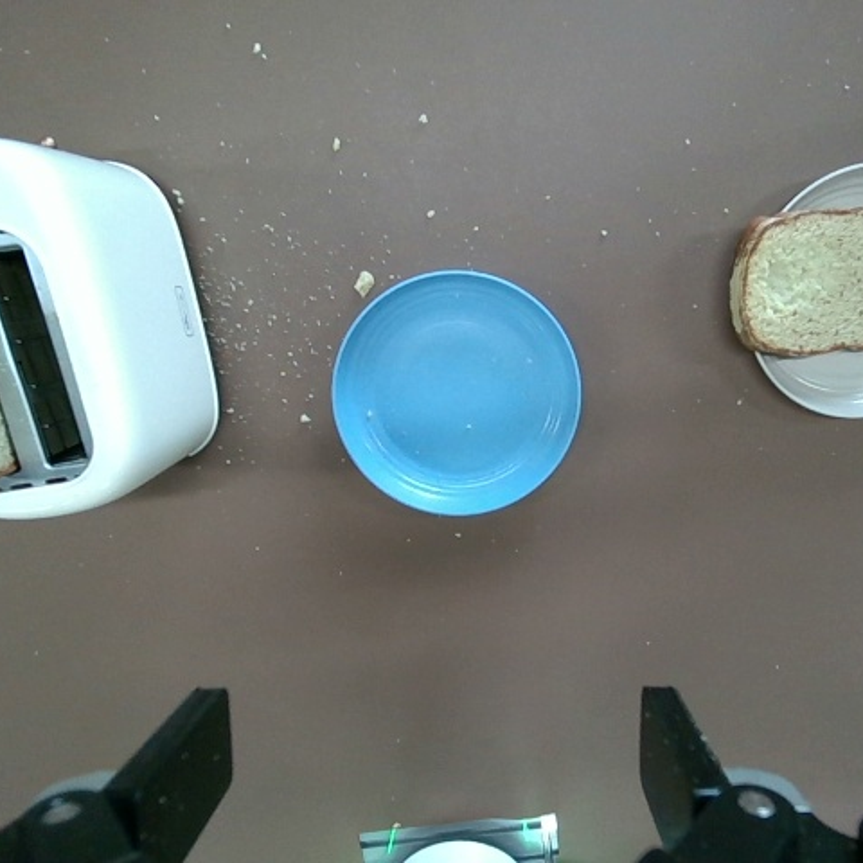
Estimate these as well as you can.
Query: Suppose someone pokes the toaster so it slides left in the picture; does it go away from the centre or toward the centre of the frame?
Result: Away from the centre.
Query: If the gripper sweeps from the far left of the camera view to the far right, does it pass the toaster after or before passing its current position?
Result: Before.
